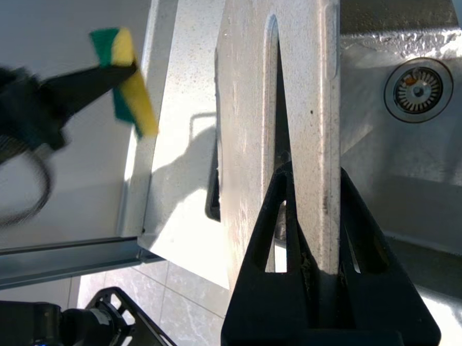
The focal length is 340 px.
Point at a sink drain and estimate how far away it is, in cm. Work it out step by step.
Position in the image: (419, 85)
Opposite edges: (385, 90), (451, 90)
Size in pixels = 451 − 385 = 66 px
Real size ≈ 11.1 cm
Depth = focal length × real size / size in pixels = 340 × 11.1 / 66 = 57.2 cm
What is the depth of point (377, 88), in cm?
62.8
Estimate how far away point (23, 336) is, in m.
0.453
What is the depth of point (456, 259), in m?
0.516
